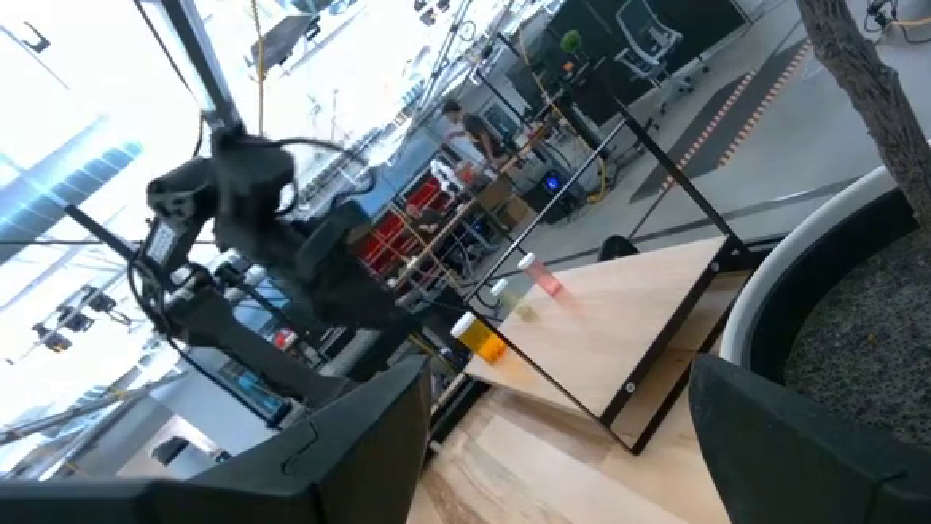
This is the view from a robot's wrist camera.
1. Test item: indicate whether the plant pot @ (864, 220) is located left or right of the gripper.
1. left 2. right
2
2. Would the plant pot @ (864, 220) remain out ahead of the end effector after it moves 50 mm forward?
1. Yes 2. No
1
